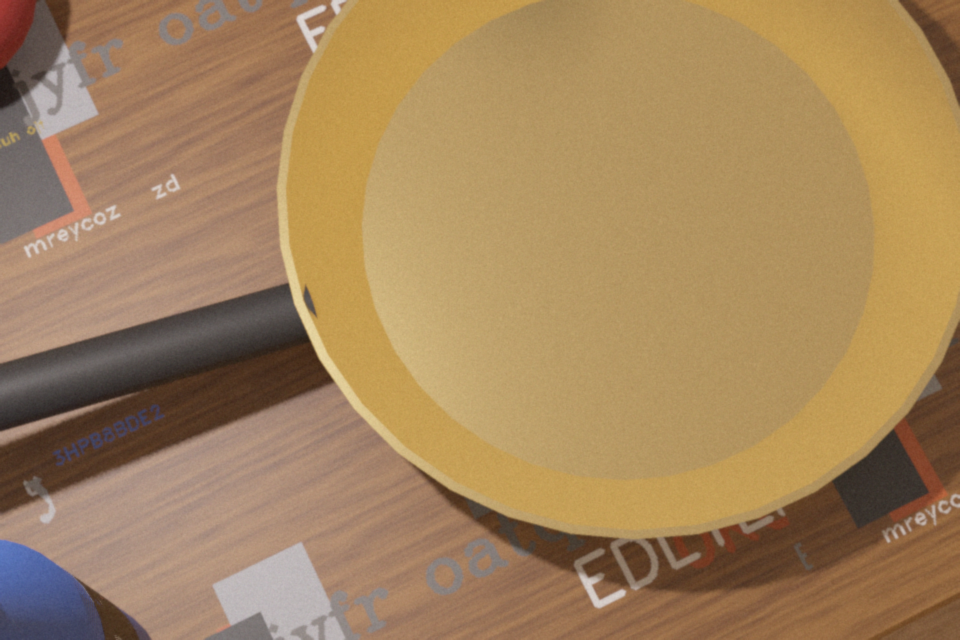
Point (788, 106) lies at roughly 71.9 cm from the camera.
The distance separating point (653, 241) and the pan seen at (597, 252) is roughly 2.1 cm.
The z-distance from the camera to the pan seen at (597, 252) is 70.4 cm.
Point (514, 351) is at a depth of 69.4 cm.
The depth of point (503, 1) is 72.3 cm.
